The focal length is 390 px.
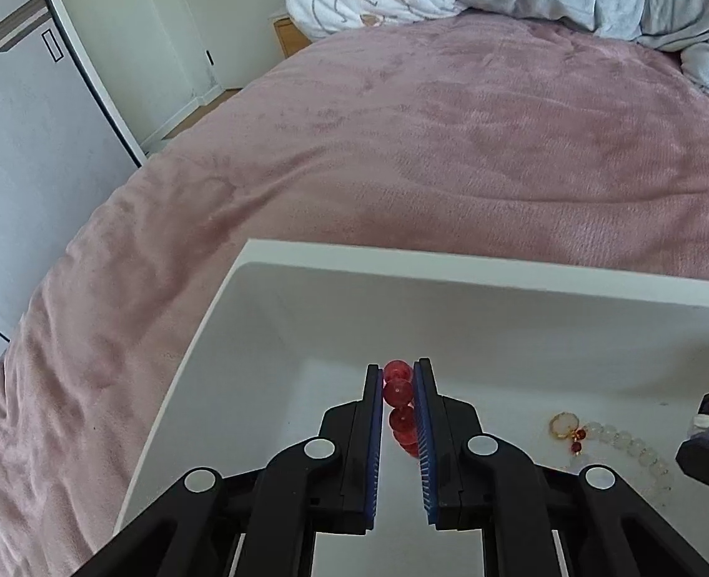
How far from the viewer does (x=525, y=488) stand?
0.06 metres

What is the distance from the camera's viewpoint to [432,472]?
75 millimetres

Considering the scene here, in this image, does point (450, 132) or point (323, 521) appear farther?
point (450, 132)

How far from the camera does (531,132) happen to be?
354mm

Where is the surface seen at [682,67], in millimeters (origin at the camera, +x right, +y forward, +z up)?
(545, 386, 376)

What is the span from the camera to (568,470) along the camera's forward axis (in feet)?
0.57

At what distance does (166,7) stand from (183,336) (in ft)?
7.65

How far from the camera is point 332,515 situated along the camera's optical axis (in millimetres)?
68

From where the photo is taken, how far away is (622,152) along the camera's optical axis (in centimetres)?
31.0

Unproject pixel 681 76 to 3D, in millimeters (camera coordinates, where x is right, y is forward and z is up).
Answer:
(507, 368, 336)

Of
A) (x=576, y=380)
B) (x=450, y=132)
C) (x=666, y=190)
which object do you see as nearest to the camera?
(x=576, y=380)

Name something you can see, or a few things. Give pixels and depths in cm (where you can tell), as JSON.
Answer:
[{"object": "red bead bracelet", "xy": [400, 392]}, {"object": "white tray", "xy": [512, 271], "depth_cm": 14.7}, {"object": "pale bead bracelet", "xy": [631, 439]}]

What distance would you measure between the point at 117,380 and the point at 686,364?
0.39m

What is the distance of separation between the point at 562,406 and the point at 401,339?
106mm

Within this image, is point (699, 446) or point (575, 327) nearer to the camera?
point (699, 446)

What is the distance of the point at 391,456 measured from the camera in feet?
0.67

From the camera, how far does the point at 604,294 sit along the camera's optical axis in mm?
130
